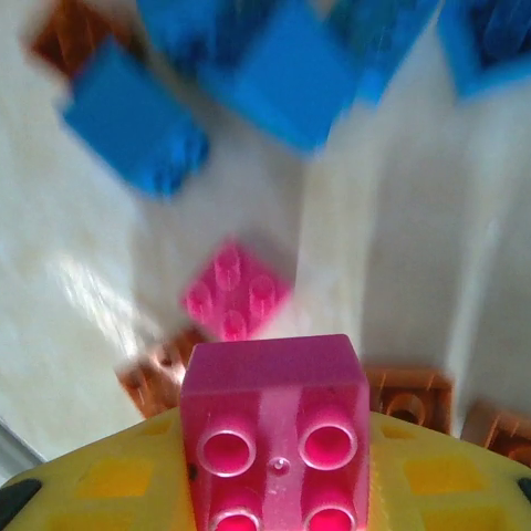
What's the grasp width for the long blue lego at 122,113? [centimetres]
Approx. 3 cm.
